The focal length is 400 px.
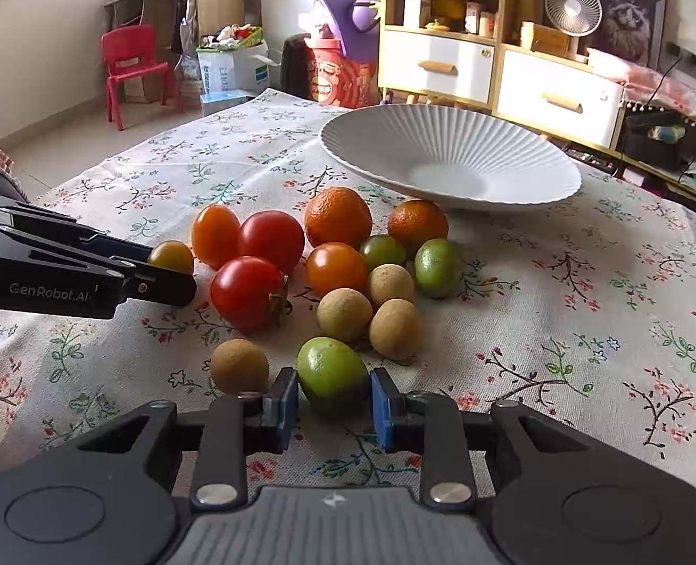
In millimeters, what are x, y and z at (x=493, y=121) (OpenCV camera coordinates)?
(143, -157, 347)

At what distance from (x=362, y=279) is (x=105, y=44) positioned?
204.2 cm

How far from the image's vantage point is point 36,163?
1287 millimetres

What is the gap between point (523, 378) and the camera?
16.5cm

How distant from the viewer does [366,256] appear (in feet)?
0.697

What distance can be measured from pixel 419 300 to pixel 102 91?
2537 millimetres

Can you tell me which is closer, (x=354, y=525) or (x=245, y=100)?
(x=354, y=525)

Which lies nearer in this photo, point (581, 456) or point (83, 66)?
point (581, 456)

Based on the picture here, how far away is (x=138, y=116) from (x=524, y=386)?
6.815 ft

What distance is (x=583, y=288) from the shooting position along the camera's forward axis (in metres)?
0.217

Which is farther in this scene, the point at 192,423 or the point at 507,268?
the point at 507,268

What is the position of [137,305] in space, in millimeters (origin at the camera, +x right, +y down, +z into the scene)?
(-118, 13, 201)

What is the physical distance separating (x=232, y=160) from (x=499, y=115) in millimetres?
964

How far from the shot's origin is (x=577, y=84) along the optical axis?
2.776 feet

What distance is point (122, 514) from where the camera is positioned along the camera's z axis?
0.044 metres

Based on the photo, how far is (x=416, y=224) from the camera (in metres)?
0.221

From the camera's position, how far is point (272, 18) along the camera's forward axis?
1.519 meters

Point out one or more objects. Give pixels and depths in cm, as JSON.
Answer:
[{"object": "ribbed white bowl", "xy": [538, 159], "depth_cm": 30.2}, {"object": "green fruit", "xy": [332, 374], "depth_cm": 13.3}]
